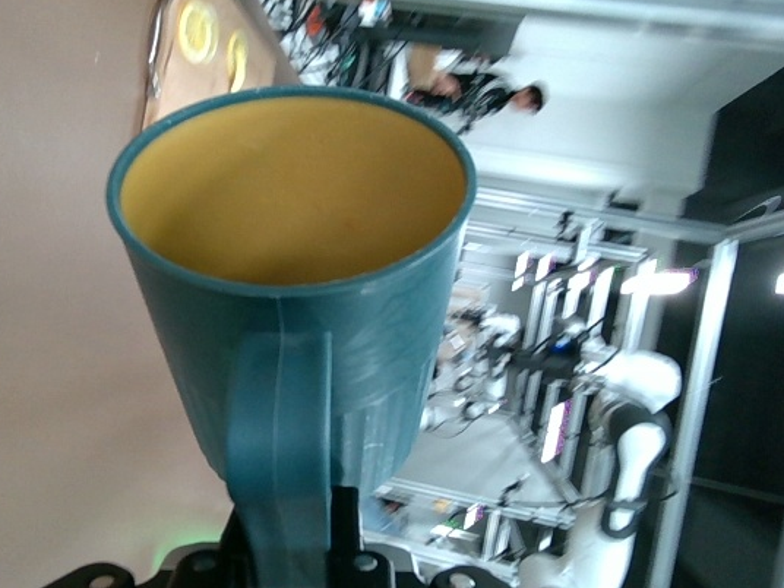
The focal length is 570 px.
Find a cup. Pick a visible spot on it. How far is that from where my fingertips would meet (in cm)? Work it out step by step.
Where the fingertips would meet: at (298, 517), depth ≈ 16.4 cm
Cup: at (299, 290), depth ≈ 9.9 cm
Forward = object depth - fingertip depth = 9.9 - 16.4 = -6.5 cm
Right of the fingertips ≈ 0.4 cm
Down from the fingertips ≈ -6.4 cm
Straight-line distance = √(forward² + right² + down²) = √((-6.5)² + 0.4² + (-6.4)²) = 9.1 cm
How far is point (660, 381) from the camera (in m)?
1.01
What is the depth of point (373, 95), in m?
0.14
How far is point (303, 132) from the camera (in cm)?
15.0
